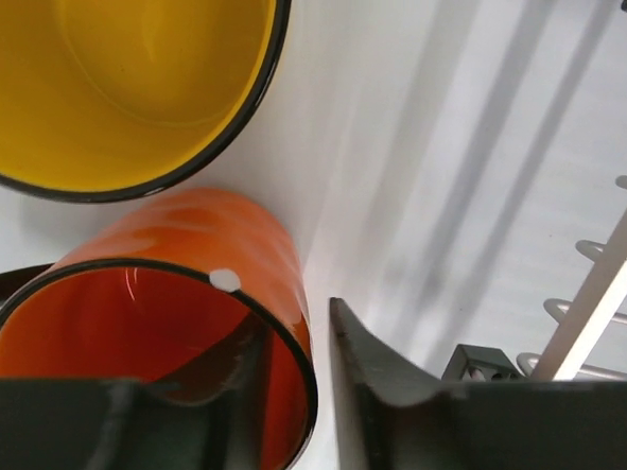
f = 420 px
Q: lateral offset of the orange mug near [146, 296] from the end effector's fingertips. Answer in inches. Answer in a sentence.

With respect to the gripper tips, the lateral displacement of the orange mug near [146, 296] is 2.7 in to the left.

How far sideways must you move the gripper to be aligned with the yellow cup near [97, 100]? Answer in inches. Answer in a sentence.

The lateral shift required before the jaws line up with the yellow cup near [97, 100] is 2.8 in to the left.

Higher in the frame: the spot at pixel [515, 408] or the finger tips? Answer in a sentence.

In the frame, the finger tips appear higher than the spot at pixel [515, 408].

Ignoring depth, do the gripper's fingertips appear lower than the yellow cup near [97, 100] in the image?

Yes.

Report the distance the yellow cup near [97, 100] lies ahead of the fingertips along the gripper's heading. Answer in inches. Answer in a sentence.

The axial distance from the jaws to the yellow cup near [97, 100] is 2.1 in.

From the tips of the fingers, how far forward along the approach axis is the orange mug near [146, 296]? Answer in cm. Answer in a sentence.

To be level with the orange mug near [146, 296], the gripper must still advance 2.3 cm.

